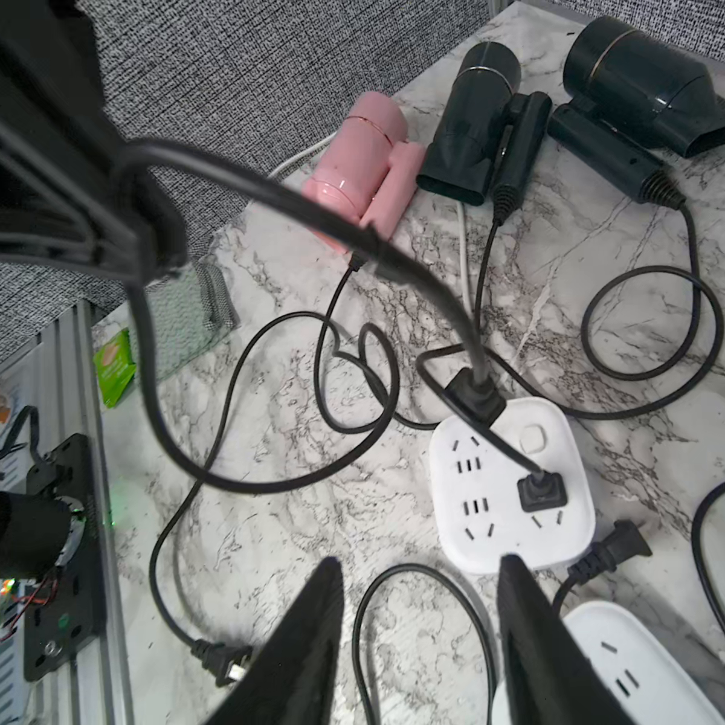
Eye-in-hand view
If the seated plug were picked up and set down right beside the dark blow dryers, would it have moved mostly toward the camera or away from the camera? -> away from the camera
If an editor dragged the two together until they overlapped, respecting occlusion by depth, which of the dark blow dryers or the seated plug would stay fully visible? -> the seated plug
Sweeping upward from the bottom border of the picture, would the seated plug be reached before the dark blow dryers? -> yes
